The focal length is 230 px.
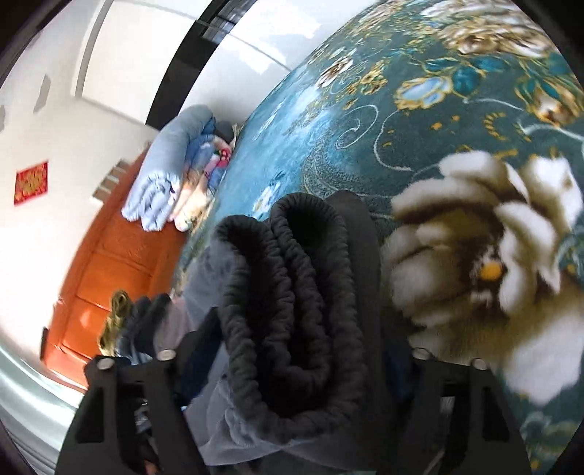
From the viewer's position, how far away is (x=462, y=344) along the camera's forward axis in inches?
3.05

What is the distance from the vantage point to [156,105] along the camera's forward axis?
1352 mm

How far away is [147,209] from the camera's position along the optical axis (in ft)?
3.14

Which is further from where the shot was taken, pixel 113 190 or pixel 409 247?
pixel 113 190

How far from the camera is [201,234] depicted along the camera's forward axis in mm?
864

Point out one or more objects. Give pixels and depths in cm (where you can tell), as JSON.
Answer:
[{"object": "bunched waistband", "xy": [292, 292]}, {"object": "garment", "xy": [219, 420]}, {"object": "large white carpet flower", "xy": [493, 263]}, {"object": "orange wooden panel", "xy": [110, 278], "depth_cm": 83.6}]

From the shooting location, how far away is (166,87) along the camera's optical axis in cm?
123.3

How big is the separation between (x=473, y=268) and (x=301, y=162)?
0.30m

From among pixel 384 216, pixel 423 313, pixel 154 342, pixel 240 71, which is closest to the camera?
pixel 423 313

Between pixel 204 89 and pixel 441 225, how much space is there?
73.22 inches

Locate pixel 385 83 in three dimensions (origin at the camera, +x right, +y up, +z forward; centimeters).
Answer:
(13.0, 22.7, 22.0)

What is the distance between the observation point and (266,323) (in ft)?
0.30

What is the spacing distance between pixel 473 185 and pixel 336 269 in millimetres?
103

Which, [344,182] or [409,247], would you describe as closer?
[409,247]

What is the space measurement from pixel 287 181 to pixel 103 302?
1041 millimetres

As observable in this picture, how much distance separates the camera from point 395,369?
66 millimetres

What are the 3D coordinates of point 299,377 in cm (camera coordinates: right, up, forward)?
(0.4, -4.7, 7.4)

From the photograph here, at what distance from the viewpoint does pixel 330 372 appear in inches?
3.03
